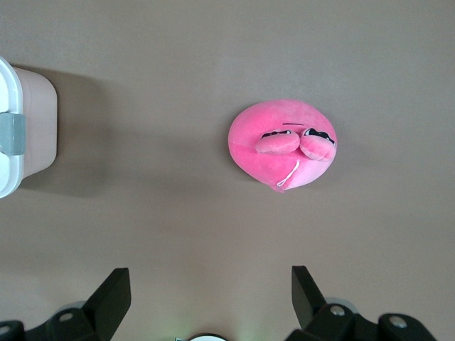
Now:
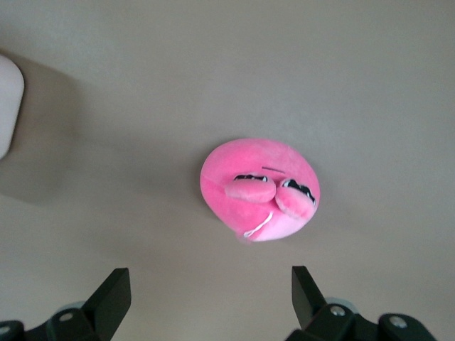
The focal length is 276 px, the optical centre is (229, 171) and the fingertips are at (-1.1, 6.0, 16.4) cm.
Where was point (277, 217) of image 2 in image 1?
[304, 164]
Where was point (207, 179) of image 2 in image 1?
[236, 144]
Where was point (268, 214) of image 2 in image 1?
[295, 162]
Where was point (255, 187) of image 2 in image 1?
[282, 140]
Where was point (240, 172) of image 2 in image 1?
[265, 131]
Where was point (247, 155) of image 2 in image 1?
[268, 116]
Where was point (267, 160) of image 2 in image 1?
[286, 116]
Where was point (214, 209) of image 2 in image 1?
[246, 169]
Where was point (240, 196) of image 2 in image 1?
[271, 150]
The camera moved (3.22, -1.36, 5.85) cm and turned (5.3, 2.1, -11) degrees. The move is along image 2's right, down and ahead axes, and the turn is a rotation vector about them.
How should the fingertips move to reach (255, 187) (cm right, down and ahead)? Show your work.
In image 1: (282, 140)
Lens distortion: small
Without the rotation = (282, 140) rotated by (-5.3, -2.1, 11) degrees = (274, 175)
Disparity in x = 274 − 255 = 19 px
Pixels from centre = 274 − 229 = 45 px
Depth = (focal length × move right − pixels from centre × move ahead) / disparity = (276 × 3.22 − 45 × 5.85) / 19 = (888.72 − 263.25) / 19 = 625.47 / 19 = 32.9 cm
Right of the camera = (x − centre x) × depth / focal length = (255 − 229) × 32.9 / 276 = 3.1 cm
Down from the camera = (y − centre y) × depth / focal length = (187 − 171) × 32.9 / 276 = 1.9 cm
Offset = (right, down, depth) − fingertips = (3.1, 1.9, 32.9) − (-1.1, 6.0, 16.4) = (4.2, -4.1, 16.5) cm
If I closed now, would that point be between the fingertips? no
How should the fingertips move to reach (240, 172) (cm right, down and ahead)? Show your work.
In image 1: (265, 131)
Lens distortion: small
Without the rotation = (265, 131) rotated by (-5.3, -2.1, 11) degrees = (259, 163)
Disparity in x = 259 − 240 = 19 px
Pixels from centre = 259 − 229 = 30 px
Depth = (focal length × move right − pixels from centre × move ahead) / disparity = (276 × 3.22 − 30 × 5.85) / 19 = (888.72 − 175.5) / 19 = 713.22 / 19 = 37.5 cm
Right of the camera = (x − centre x) × depth / focal length = (240 − 229) × 37.5 / 276 = 1.5 cm
Down from the camera = (y − centre y) × depth / focal length = (172 − 171) × 37.5 / 276 = 0.1 cm
Offset = (right, down, depth) − fingertips = (1.5, 0.1, 37.5) − (-1.1, 6.0, 16.4) = (2.6, -5.9, 21.1) cm
If I closed now, would that point be between the fingertips? no
